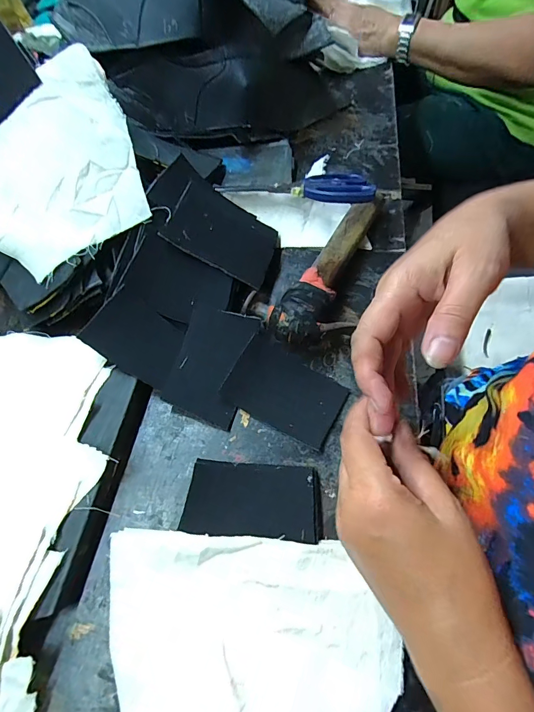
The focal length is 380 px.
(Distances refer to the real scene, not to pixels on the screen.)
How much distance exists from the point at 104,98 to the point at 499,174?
28.73 inches

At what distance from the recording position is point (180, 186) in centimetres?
40.4

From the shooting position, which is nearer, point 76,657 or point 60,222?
point 76,657

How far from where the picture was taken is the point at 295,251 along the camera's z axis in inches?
17.17

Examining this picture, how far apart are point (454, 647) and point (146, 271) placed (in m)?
0.360

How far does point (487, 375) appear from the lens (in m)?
0.413

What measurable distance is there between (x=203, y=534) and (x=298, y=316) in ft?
0.657

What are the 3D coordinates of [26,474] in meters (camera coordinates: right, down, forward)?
(-0.197, 0.097, 0.309)

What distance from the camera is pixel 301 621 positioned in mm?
265

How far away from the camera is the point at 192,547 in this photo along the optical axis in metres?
0.289

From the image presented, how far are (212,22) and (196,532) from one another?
52.6cm

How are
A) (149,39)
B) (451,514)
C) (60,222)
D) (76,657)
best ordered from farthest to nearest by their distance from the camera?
(149,39)
(60,222)
(76,657)
(451,514)

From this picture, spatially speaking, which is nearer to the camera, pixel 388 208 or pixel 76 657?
pixel 76 657

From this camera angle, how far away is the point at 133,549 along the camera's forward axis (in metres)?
0.290

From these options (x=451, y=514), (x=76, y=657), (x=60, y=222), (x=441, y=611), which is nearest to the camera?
(x=441, y=611)

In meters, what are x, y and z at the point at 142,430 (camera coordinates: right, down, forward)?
(-0.117, 0.069, 0.353)

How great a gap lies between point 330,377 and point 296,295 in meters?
0.085

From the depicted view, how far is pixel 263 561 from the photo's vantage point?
0.280 m

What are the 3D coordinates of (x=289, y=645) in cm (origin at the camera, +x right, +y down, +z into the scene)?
(1.6, 20.0, 26.1)

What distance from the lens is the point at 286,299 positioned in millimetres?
362

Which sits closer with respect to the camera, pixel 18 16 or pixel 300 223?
pixel 300 223

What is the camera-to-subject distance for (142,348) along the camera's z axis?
36.2 cm

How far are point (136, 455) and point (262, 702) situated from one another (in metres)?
0.202
